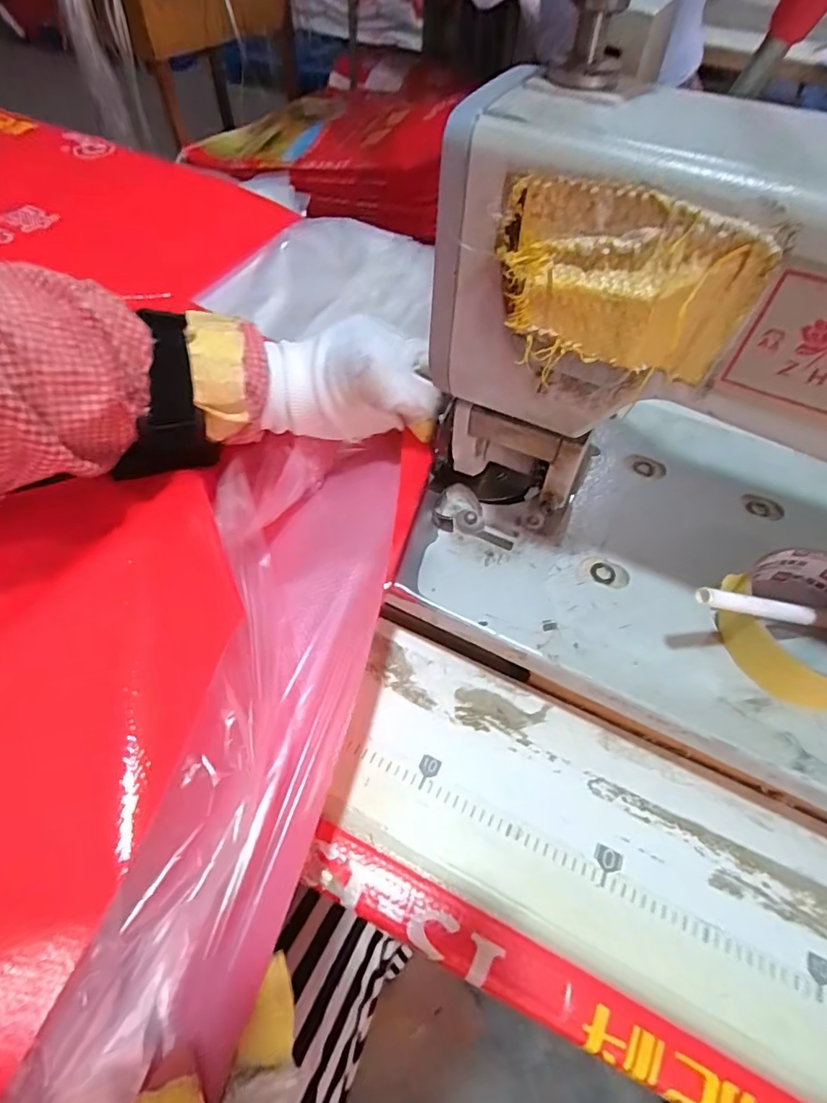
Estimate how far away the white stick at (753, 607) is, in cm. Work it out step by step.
Opposite edges: (695, 595), (826, 621)
Physical span ≈ 6.4 cm
Span in the image = √((826 − 695)² + (621 − 595)²) = 134 px
Focal length ≈ 540 px
Distance from the camera = focal length × physical span / span in the image = 540 × 6.4 / 134 = 25.8 cm
